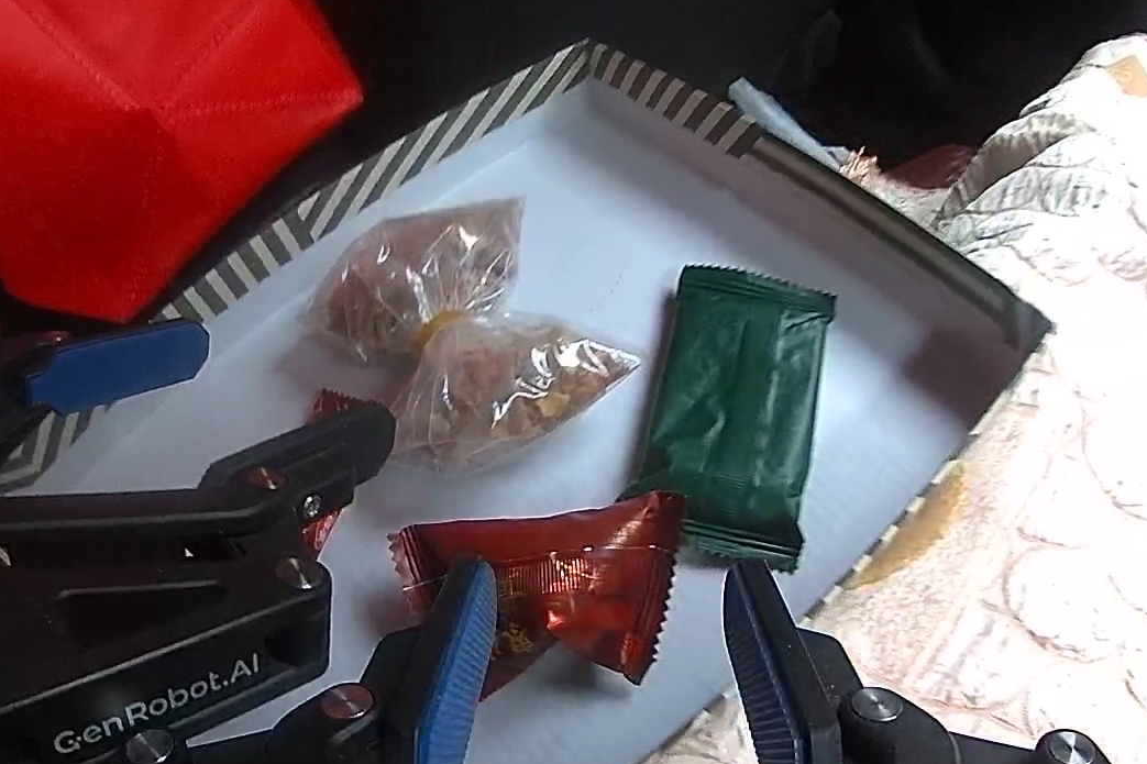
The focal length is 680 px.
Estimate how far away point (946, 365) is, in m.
0.20
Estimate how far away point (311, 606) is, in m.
0.09
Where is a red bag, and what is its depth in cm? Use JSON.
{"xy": [141, 57], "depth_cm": 16.1}
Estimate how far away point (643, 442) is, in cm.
20.0
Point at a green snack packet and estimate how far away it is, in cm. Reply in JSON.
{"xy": [734, 405], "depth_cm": 19.2}
